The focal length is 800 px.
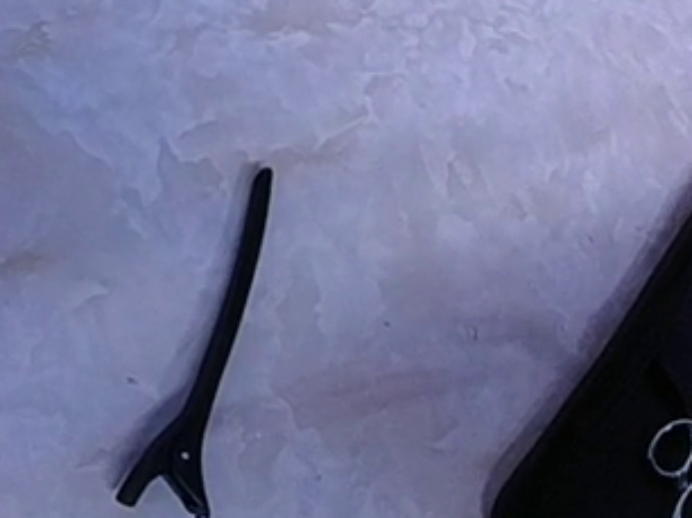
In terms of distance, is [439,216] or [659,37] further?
[659,37]

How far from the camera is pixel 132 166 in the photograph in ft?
0.807

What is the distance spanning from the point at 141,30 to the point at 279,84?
52 mm

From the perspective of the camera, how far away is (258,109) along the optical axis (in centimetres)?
26.9

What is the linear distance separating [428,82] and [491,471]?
14.8cm

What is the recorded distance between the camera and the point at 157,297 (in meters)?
0.242

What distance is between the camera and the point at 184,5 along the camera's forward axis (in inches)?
10.36

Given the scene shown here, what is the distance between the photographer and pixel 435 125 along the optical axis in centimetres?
30.1

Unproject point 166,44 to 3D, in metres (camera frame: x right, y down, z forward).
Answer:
(-0.060, -0.072, 0.258)

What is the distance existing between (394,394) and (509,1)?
0.176 meters

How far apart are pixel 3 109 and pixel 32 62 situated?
1.9cm

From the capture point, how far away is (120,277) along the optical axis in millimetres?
238

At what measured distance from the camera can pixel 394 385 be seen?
27.4 cm

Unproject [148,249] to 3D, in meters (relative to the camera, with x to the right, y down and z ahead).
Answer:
(-0.061, -0.003, 0.244)

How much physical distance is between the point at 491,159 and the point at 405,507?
0.445 ft

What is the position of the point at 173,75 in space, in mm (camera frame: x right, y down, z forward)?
(-57, -61, 257)

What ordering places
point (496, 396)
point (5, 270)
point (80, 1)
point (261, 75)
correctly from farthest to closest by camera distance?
point (496, 396) > point (261, 75) > point (80, 1) > point (5, 270)

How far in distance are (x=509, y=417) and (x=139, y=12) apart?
0.648 feet

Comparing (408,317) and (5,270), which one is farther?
(408,317)

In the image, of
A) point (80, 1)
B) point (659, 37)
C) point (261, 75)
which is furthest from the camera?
point (659, 37)

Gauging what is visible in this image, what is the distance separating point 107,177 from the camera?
0.242 meters

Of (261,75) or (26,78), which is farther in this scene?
(261,75)

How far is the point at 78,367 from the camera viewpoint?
228 mm
